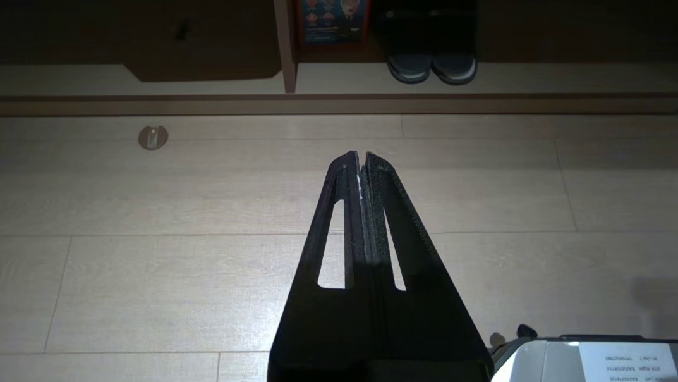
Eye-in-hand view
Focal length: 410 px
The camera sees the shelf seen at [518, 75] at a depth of 807 millimeters.
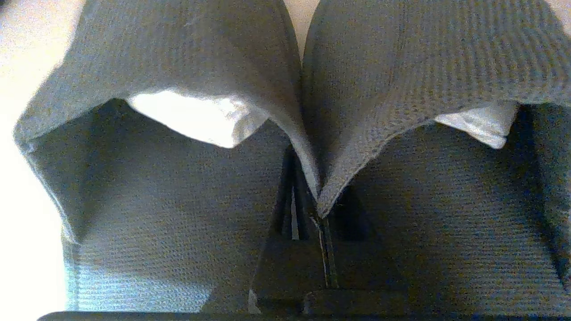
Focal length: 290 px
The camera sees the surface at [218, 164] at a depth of 137 millimeters.
